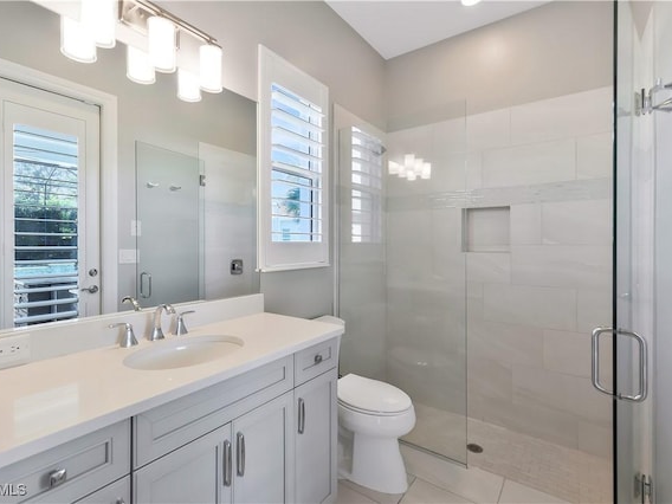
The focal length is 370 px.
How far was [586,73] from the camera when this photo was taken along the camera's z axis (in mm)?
2300

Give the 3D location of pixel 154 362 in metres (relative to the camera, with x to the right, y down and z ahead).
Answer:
(-0.69, 0.42, 1.40)

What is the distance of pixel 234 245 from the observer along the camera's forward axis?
187 centimetres

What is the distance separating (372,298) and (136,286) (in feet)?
5.41

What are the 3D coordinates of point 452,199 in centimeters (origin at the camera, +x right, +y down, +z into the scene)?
(78, -35, 255)

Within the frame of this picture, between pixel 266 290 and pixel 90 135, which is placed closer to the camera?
pixel 90 135

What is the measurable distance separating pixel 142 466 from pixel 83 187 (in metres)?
0.95

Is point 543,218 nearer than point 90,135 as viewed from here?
No

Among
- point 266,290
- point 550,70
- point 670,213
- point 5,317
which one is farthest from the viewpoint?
point 550,70

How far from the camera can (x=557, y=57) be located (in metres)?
2.39

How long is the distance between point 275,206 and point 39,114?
3.53 ft

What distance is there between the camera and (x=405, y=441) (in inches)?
93.2

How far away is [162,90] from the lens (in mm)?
1556

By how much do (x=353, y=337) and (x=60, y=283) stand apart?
5.82 ft

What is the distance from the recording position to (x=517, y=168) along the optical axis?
248cm

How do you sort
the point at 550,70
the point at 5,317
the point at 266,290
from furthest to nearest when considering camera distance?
the point at 550,70 → the point at 266,290 → the point at 5,317

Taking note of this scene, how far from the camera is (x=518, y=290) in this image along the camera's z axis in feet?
8.16

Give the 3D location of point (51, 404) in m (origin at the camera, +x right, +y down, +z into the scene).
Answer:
(-0.71, 0.38, 0.91)

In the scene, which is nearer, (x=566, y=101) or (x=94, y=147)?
(x=94, y=147)

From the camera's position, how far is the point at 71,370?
112 cm

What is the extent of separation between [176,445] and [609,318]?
2377 mm

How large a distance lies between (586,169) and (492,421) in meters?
1.71

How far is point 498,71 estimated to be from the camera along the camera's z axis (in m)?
2.58
